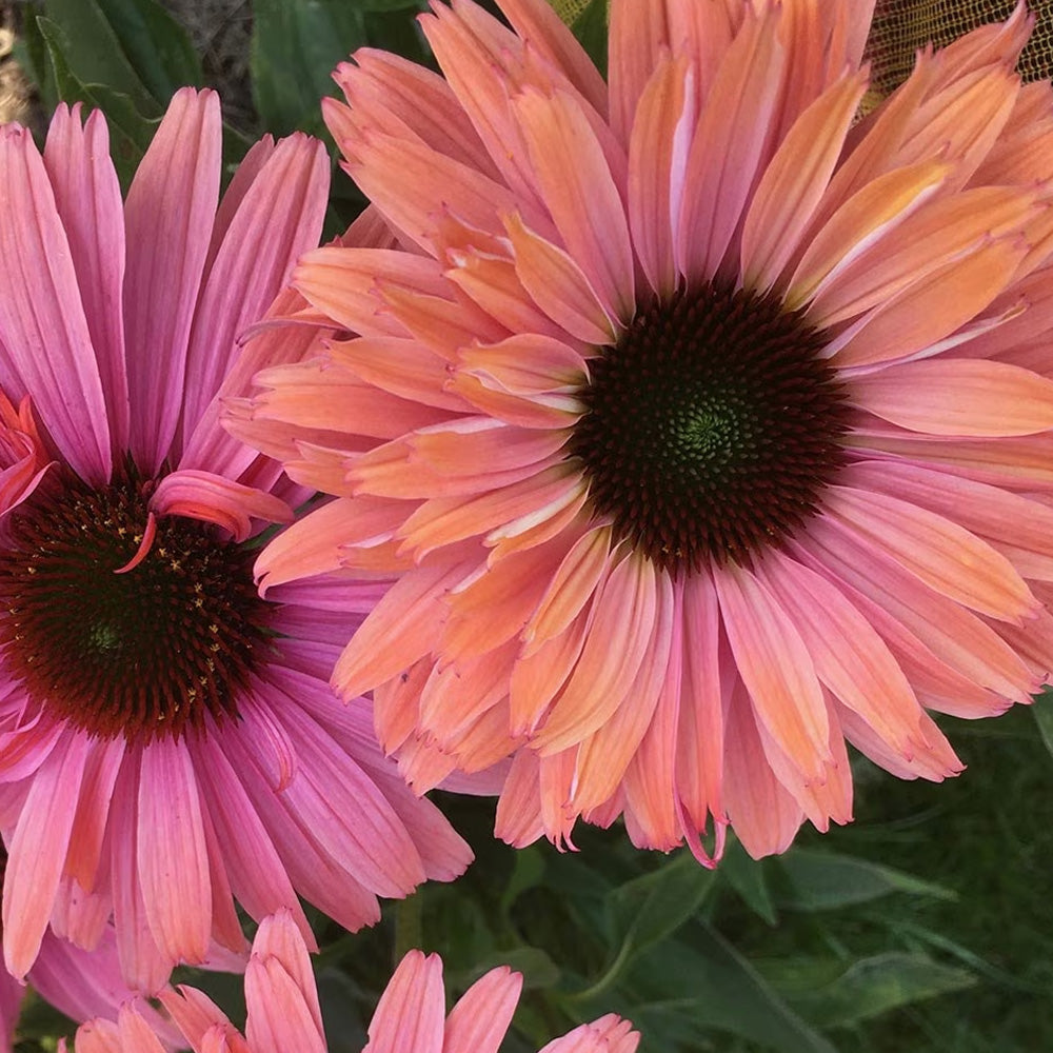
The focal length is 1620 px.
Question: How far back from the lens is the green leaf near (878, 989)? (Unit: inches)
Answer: 10 in.

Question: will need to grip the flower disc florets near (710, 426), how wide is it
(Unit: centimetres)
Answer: 3 cm.

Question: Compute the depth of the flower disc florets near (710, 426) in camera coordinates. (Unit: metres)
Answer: 0.19 m.

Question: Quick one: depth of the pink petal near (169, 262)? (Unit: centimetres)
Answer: 18 cm.

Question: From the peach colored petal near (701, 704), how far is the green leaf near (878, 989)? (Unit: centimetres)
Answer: 11 cm.

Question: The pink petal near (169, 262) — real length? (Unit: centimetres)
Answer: 4 cm.

